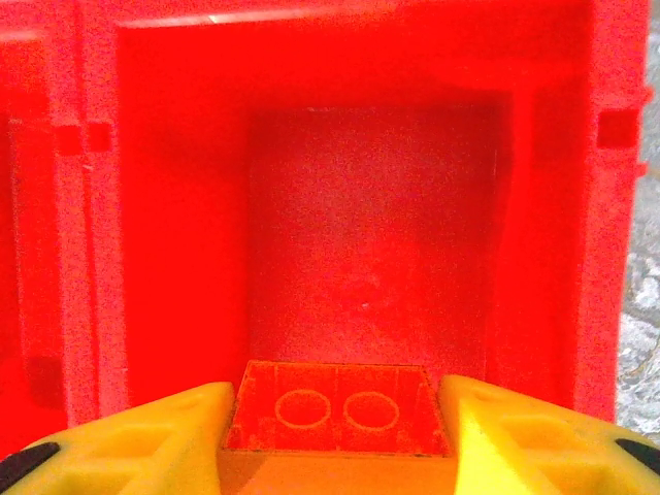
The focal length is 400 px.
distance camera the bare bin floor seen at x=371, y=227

6.3 inches

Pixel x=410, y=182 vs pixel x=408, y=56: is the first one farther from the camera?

yes

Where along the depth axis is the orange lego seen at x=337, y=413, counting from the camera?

3.6 inches

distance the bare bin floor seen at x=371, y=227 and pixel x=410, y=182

0.9 inches

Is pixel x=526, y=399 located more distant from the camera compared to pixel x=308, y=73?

no

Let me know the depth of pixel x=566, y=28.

3.4 inches

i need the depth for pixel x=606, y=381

3.5 inches

